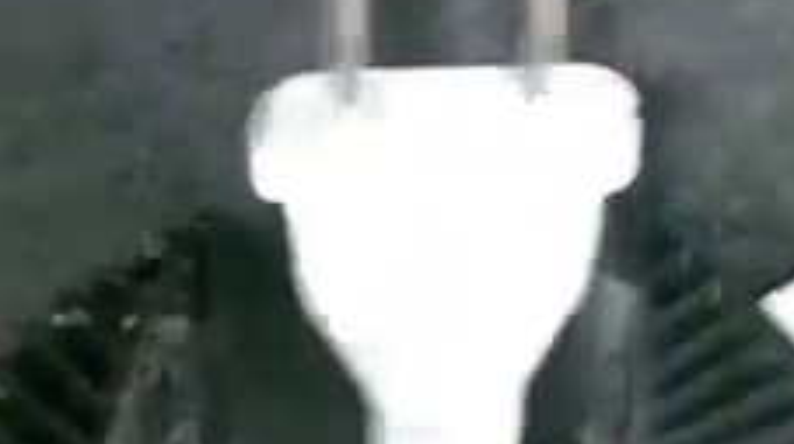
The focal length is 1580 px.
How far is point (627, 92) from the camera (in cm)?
11.0
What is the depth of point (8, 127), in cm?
11.3
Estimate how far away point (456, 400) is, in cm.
11.2
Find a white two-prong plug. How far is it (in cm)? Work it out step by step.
Position in the image: (442, 194)
Opposite edges: (249, 163), (590, 277)
Apparent size = sqrt((590 - 249)^2 + (277 - 163)^2) = 360 px
Physical size: about 2.5 cm
Distance from the camera = focal length * physical size / apparent size = 1580 * 2.5 / 360 = 11.0 cm
